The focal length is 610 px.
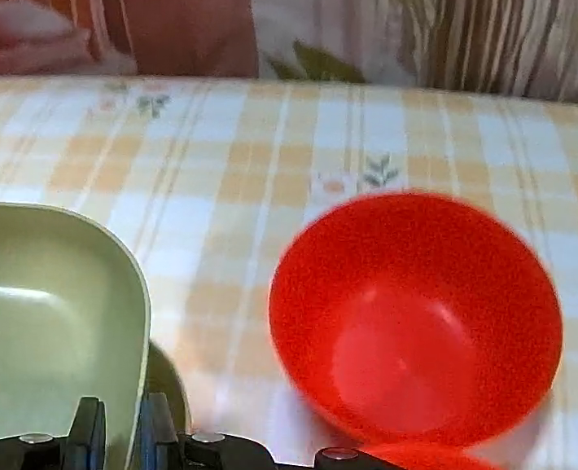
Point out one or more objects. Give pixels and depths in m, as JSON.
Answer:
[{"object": "red bowl", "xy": [413, 319], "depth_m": 0.277}]

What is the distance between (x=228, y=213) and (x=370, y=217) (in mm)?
96

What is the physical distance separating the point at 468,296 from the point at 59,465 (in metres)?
0.215

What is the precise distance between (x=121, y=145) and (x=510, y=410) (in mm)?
279

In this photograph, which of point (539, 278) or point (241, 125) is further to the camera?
point (241, 125)

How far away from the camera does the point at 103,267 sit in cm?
18.7

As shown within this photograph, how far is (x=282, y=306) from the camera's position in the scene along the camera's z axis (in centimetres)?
24.0

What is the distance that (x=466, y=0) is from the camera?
0.424 metres

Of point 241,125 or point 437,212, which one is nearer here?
point 437,212

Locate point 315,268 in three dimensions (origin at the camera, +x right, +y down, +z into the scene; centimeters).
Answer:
(1.1, 1.4, 25.9)

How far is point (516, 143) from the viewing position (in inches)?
14.70

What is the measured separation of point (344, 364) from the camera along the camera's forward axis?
0.266 meters

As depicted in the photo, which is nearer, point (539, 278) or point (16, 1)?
point (539, 278)

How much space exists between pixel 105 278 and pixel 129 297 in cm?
1.5

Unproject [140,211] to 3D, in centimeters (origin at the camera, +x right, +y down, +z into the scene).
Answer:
(-8.4, -1.4, 33.7)

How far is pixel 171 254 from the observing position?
0.316 meters

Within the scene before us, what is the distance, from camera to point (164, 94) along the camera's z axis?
41.7 centimetres

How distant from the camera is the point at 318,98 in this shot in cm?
41.1
